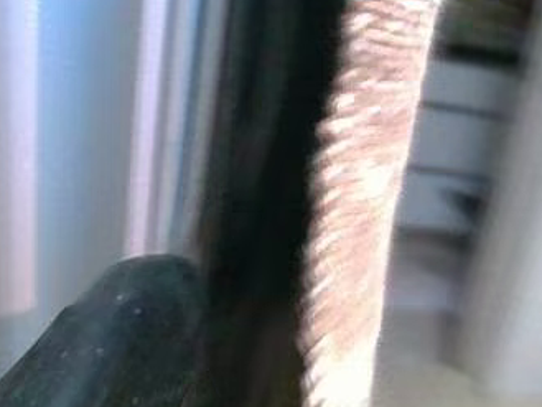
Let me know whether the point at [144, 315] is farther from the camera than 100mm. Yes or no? no
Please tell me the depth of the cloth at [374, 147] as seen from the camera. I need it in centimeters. 9cm
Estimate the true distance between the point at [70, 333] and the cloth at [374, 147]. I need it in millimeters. 43mm
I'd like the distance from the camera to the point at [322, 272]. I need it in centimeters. 9cm
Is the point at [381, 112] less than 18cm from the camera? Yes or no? yes
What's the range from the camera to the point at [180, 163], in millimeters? 106mm
